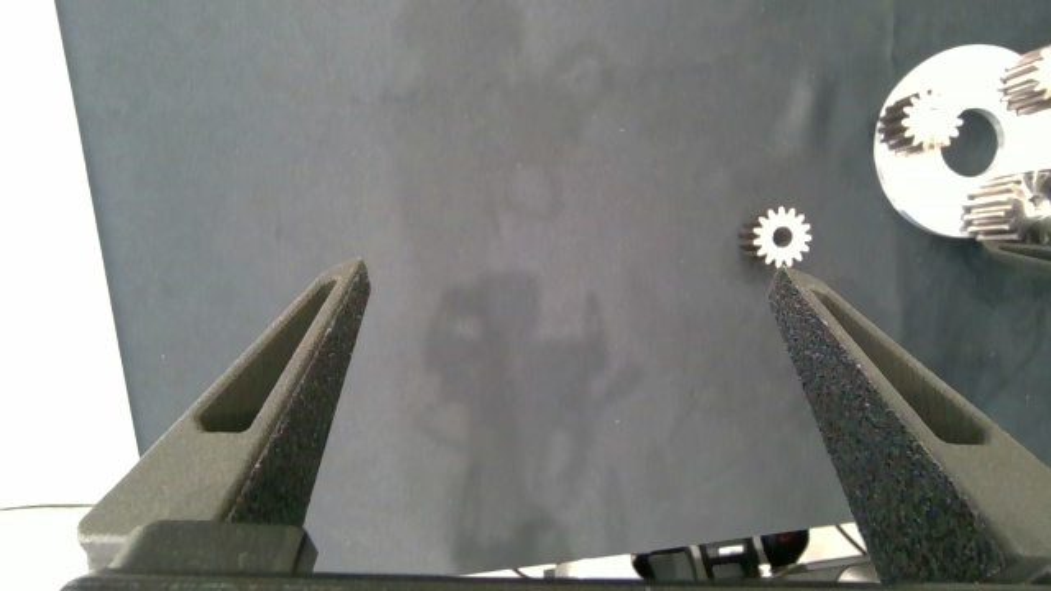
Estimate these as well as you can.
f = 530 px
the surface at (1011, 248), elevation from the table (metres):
0.03
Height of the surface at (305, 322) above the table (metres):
0.29
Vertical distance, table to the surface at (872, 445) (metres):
0.31
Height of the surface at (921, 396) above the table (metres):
0.31
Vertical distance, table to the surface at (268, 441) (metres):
0.32
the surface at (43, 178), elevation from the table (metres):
0.00
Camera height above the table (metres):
0.39
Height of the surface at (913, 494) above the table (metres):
0.32
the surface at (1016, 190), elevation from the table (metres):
0.03
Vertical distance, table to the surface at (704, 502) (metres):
0.00
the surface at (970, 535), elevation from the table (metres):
0.33
